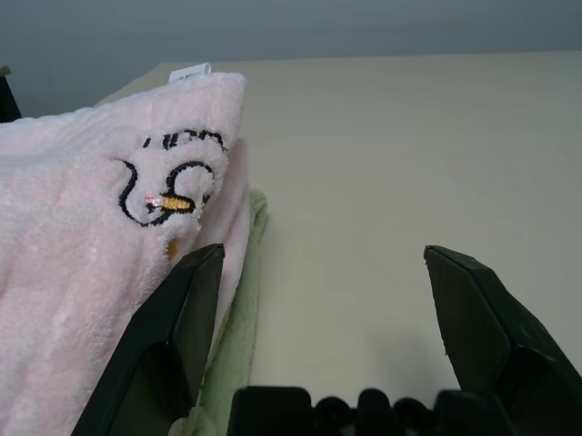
Q: Estimate the camera's range to the light green towel at pixel <233, 335>. [centimeters] Number only.
A: 15.7
Q: Which is the far one, pixel <510, 114> or pixel <266, 244>?
A: pixel <510, 114>
Q: Of pixel <541, 240> and pixel <408, 345>, is the latter farther from the camera? (yes/no)
A: no
Q: What depth does the camera see pixel <396, 94> at? [centimeters] Number only.
A: 51.7
